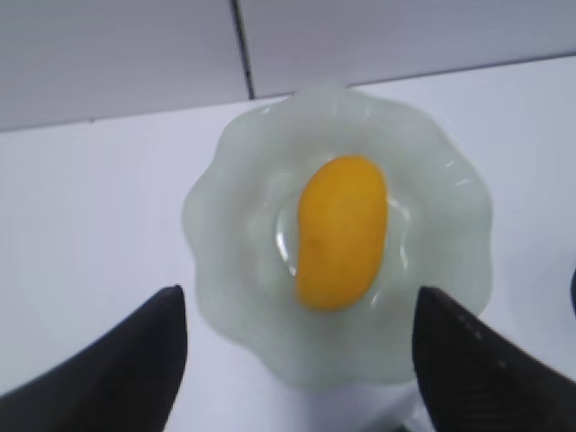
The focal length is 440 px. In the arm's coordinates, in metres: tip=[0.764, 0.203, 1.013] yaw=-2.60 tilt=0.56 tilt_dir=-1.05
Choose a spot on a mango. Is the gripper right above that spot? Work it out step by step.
Mango: at (343, 232)
Where the gripper would land: (287, 302)
Gap right in the image ≈ 0.037 m
Gap up in the image ≈ 0.049 m
Image right, in the arm's axes = (cos(yaw), sin(yaw)) = (cos(-2.60), sin(-2.60)) = (-0.857, -0.516)
Image up, in the arm's axes = (-sin(yaw), cos(yaw)) = (0.516, -0.857)
Move = gap right * image right + gap up * image up = 0.037 * (-0.857, -0.516) + 0.049 * (0.516, -0.857) = (-0.006, -0.061) m
New position = tip + move = (0.764, 0.203) + (-0.006, -0.061) = (0.758, 0.142) m
Distance to move = sqrt((-0.006)^2 + (-0.061)^2) = 0.061 m
Lined up (within 0.02 m)? 0.061 >= 0.02, so no
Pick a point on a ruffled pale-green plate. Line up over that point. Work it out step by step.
Ruffled pale-green plate: at (243, 181)
Where the gripper would land: (287, 302)
Gap right in the image ≈ -0.034 m
Gap up in the image ≈ 0.088 m
Image right, in the arm's axes = (cos(yaw), sin(yaw)) = (cos(-2.60), sin(-2.60)) = (-0.857, -0.516)
Image up, in the arm's axes = (-sin(yaw), cos(yaw)) = (0.516, -0.857)
Move = gap right * image right + gap up * image up = -0.034 * (-0.857, -0.516) + 0.088 * (0.516, -0.857) = (0.075, -0.058) m
New position = tip + move = (0.764, 0.203) + (0.075, -0.058) = (0.839, 0.145) m
Distance to move = sqrt(0.075^2 + (-0.058)^2) = 0.095 m
Lined up already (within 0.02 m)? 0.095 >= 0.02, so no
